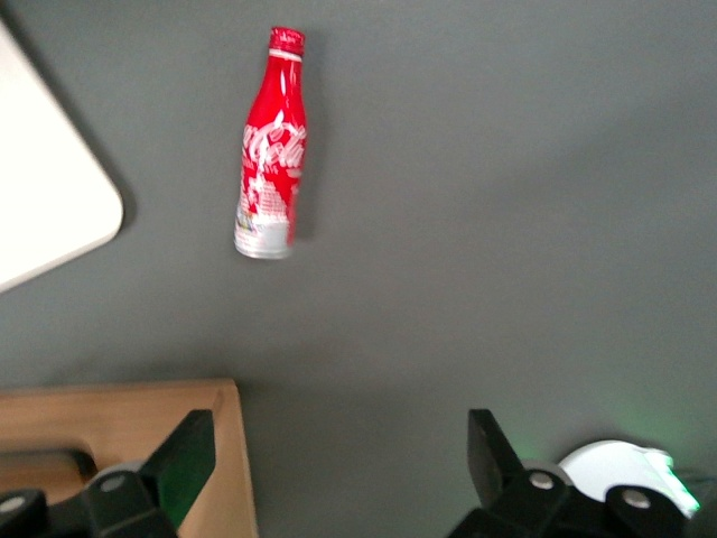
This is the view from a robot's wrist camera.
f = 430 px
[request] How far into the scene is the tray at (50,201), counting from the camera?
[reply] 38.2 centimeters
[request] Tell me the distance from the camera to point (365,221).
[reply] 42.6 centimeters
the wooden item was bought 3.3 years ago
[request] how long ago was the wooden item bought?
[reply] 3.3 years ago
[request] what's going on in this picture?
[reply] a view down onto a grey surface shows a red and white bottle, part of a white object with a rounded corner, a wooden item with a dark slot, a white rounded device with a green glow, and black gripper fingers along the bottom edge.
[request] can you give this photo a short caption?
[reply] robot gripper above a grey tabletop
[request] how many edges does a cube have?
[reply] a cube has 12 edges.
